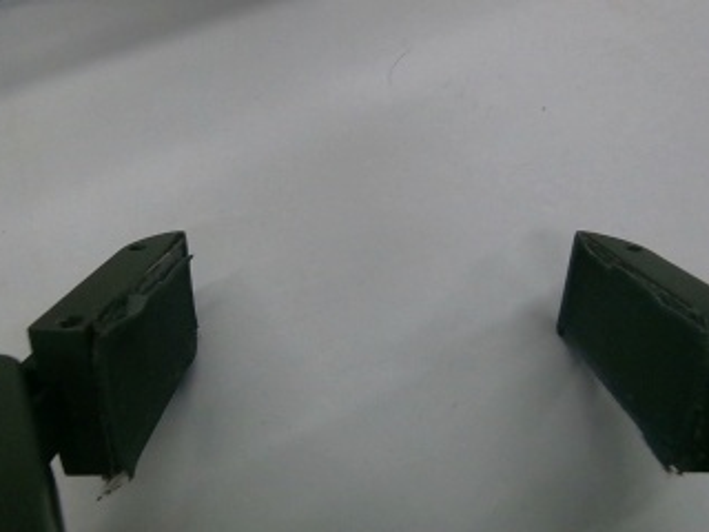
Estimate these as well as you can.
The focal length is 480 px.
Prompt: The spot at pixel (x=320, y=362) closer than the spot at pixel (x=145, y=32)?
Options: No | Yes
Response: Yes

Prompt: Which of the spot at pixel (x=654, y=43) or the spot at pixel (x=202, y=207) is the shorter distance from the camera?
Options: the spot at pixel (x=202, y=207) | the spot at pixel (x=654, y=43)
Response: the spot at pixel (x=202, y=207)

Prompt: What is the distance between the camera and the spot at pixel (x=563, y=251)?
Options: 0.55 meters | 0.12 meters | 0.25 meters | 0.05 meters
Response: 0.12 meters

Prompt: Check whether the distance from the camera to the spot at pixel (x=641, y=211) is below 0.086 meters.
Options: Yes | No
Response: No

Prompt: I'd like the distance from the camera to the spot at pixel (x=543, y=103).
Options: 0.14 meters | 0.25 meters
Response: 0.14 meters

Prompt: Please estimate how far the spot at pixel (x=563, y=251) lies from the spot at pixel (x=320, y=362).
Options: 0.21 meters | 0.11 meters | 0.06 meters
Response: 0.06 meters

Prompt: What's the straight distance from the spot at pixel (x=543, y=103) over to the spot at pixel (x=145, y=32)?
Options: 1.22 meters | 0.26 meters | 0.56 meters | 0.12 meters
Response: 0.12 meters

